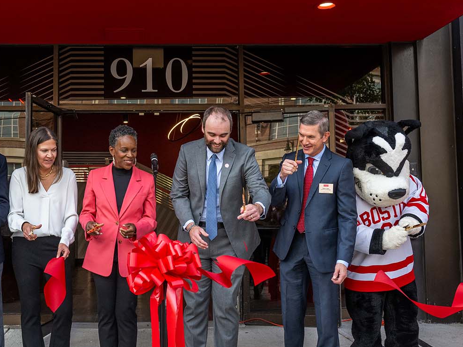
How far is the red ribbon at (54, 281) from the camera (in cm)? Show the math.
Edge pixels: (54, 257), (54, 312)
Physical size ≈ 37.3 cm
Apparent size = 312 − 257 = 55 px
Focal length ≈ 600 px
Depth = focal length × physical size / apparent size = 600 × 37.3 / 55 = 406.9 cm
